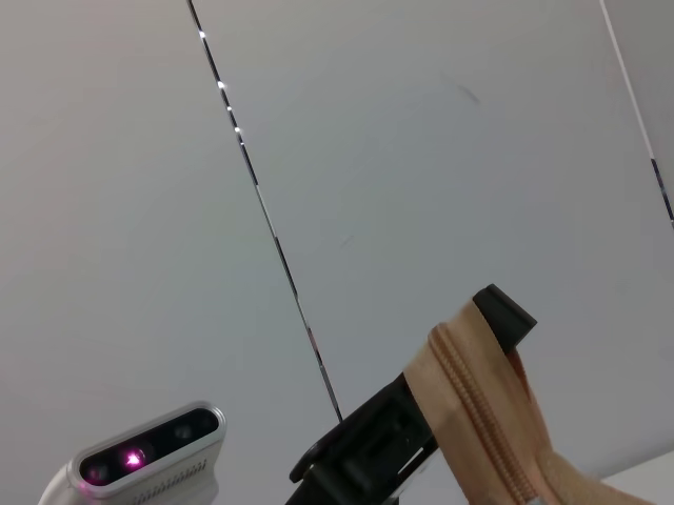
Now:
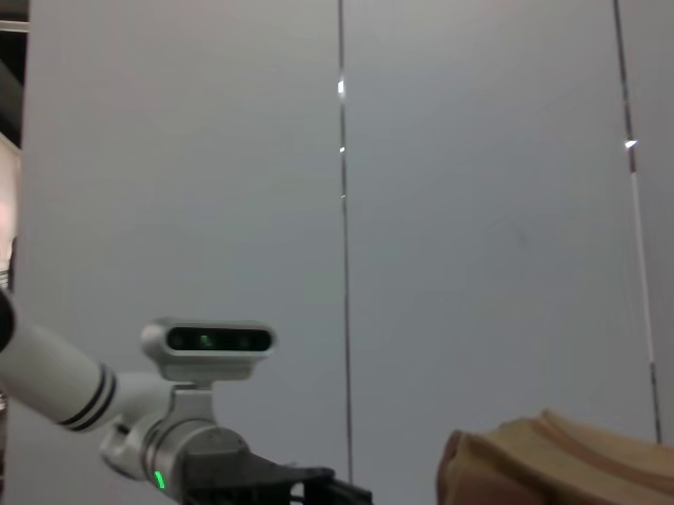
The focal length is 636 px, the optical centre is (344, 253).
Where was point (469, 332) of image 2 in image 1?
[429, 241]
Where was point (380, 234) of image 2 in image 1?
[285, 161]
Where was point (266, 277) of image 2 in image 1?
[167, 262]
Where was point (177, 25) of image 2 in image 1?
out of view
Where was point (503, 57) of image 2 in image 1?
out of view
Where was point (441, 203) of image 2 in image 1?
[347, 95]
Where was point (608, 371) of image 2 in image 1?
[605, 228]
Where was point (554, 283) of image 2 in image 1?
[513, 146]
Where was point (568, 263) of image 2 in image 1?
[523, 115]
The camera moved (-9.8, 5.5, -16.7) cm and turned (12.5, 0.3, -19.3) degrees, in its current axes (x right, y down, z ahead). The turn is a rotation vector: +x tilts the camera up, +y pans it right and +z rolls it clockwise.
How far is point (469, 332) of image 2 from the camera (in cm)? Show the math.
Match in image 1: (429, 241)
Lens distortion: small
With the camera's turn undone = (429, 241) rotated by (-12.5, -0.3, 19.3) degrees = (403, 408)
Disparity in y = 408 - 332 = 76 px
Pixels from centre = 408 - 253 = 155 px
Depth = (focal length * move down - pixels from centre * move ahead) / disparity = (636 * 5.5 - 155 * (-16.7)) / 76 = (3498 - (-2588.5)) / 76 = 6086.5 / 76 = 80.1 cm
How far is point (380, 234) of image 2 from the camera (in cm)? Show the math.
Match in image 1: (285, 161)
Lens distortion: small
With the camera's turn undone = (285, 161) rotated by (-12.5, -0.3, 19.3) degrees = (293, 283)
Disparity in x = 293 - 380 = -87 px
Pixels from centre = 293 - 344 = -51 px
Depth = (focal length * move right - pixels from centre * move ahead) / disparity = (636 * (-9.8) - (-51) * (-16.7)) / (-87) = (-6232.8 - 851.7) / (-87) = -7084.5 / (-87) = 81.4 cm
